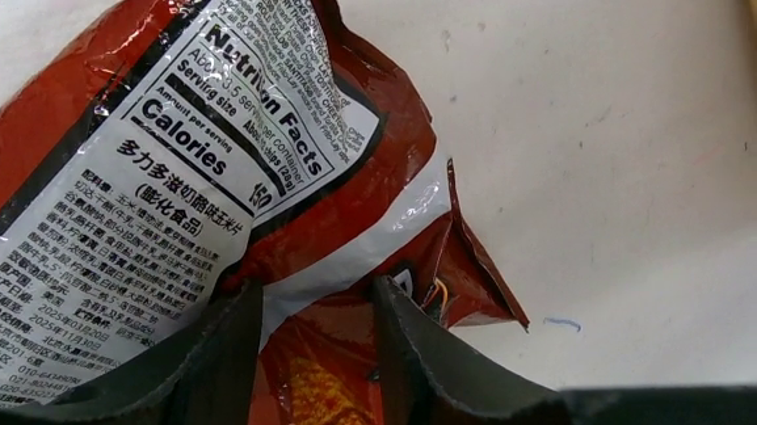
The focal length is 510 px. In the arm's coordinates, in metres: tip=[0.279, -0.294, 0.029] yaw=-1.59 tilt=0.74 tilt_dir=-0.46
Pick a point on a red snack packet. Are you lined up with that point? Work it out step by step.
Red snack packet: at (181, 133)
Where the gripper would land if lowered straight down: (317, 285)
Offset right in the picture ≈ -0.038 m
Offset up in the picture ≈ 0.045 m
Picture right, in the arm's axes = (cos(yaw), sin(yaw)) = (cos(-1.59), sin(-1.59)) = (-0.019, -1.000)
Picture up, in the arm's axes = (-sin(yaw), cos(yaw)) = (1.000, -0.019)
Move = offset right × picture right + offset up × picture up = -0.038 × (-0.019, -1.000) + 0.045 × (1.000, -0.019) = (0.046, 0.037) m
Target = tip + move = (0.279, -0.294) + (0.046, 0.037) = (0.325, -0.257) m
Length of the move = √(0.046² + 0.037²) = 0.059 m
Lined up (within 0.02 m)? 0.059 ≥ 0.02, so no
